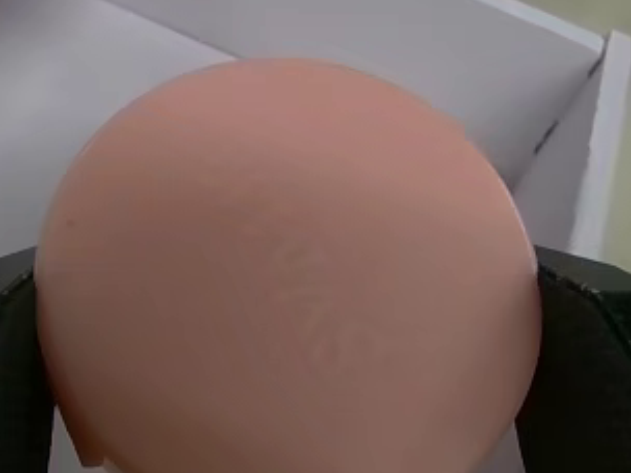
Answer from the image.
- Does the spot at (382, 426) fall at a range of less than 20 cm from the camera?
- Yes.
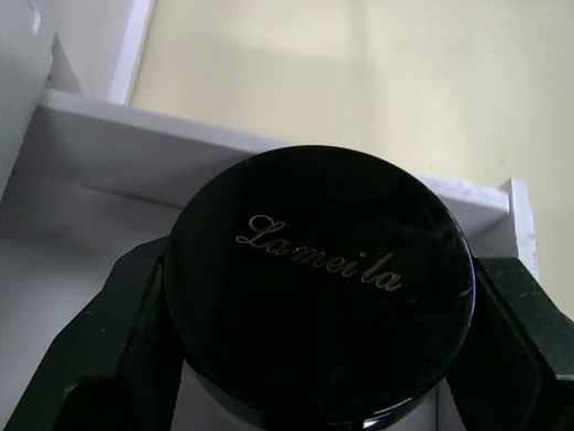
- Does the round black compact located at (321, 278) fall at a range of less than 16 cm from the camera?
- Yes.
